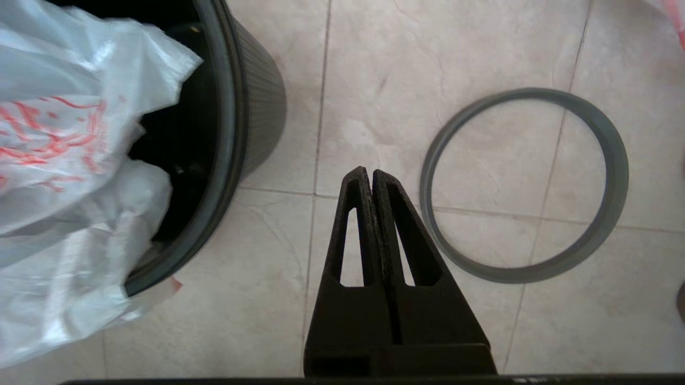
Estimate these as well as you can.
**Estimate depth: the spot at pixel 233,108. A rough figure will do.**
0.18 m

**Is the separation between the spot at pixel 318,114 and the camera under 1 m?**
yes

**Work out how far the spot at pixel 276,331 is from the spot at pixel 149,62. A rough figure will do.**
0.41 m

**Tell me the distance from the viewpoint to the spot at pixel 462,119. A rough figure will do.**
0.41 m

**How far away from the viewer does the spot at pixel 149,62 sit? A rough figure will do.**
0.22 m

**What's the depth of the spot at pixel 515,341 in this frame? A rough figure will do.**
0.50 m

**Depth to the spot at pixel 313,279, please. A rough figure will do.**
0.49 m

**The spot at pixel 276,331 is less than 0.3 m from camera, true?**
no

